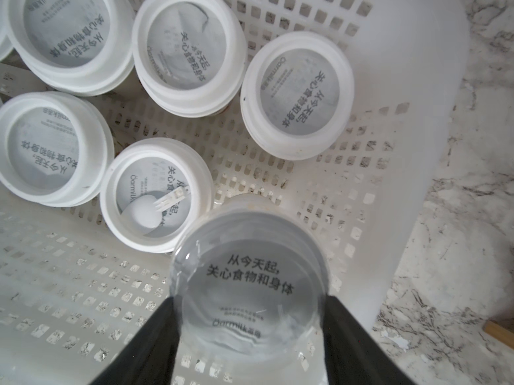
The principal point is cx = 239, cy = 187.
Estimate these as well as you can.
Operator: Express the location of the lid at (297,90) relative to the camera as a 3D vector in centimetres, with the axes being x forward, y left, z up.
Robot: (13.0, -3.1, 5.2)
